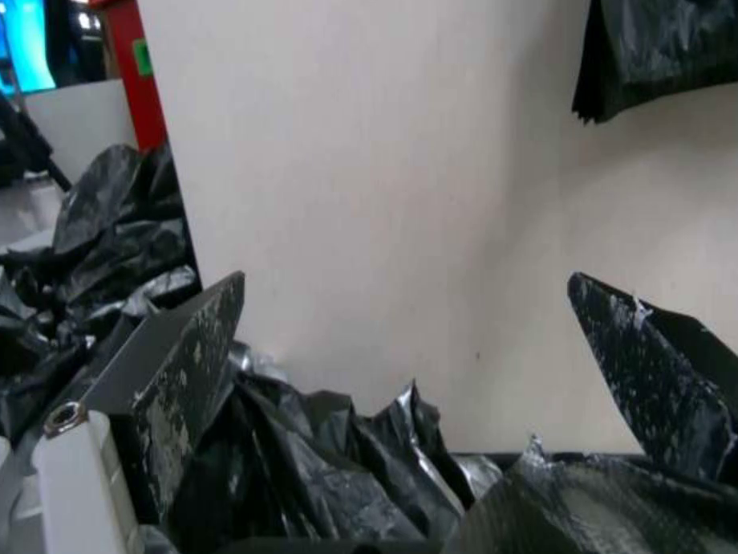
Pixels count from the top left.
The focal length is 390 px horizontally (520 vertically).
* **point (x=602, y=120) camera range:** 34.0 cm
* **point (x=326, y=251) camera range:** 49.8 cm
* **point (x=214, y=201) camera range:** 50.5 cm
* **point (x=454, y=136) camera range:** 42.7 cm
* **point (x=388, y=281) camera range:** 49.4 cm
